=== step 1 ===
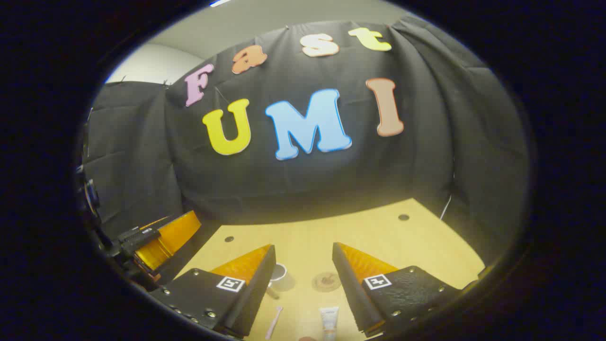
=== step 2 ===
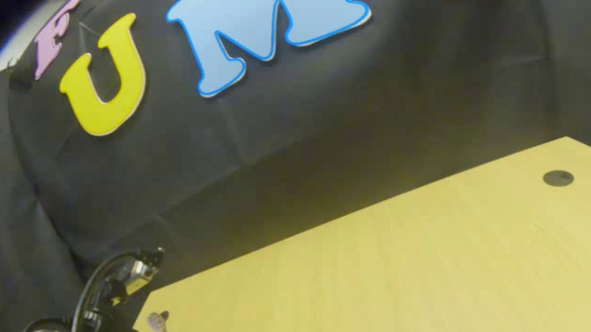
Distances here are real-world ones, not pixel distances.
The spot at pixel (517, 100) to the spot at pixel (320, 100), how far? The Euclidean distance from the spot at pixel (517, 100) to the spot at pixel (320, 100) measures 37.1 cm.
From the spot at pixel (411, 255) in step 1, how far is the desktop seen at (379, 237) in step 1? The direct distance between the spot at pixel (411, 255) in step 1 and the desktop seen at (379, 237) in step 1 works out to 15.9 cm.
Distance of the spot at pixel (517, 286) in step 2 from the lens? The camera is separated from the spot at pixel (517, 286) in step 2 by 21.1 cm.
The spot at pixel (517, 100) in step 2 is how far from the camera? The spot at pixel (517, 100) in step 2 lies at roughly 44.7 cm from the camera.
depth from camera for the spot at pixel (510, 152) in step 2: Relative to the camera, the spot at pixel (510, 152) in step 2 sits at a depth of 48.2 cm.
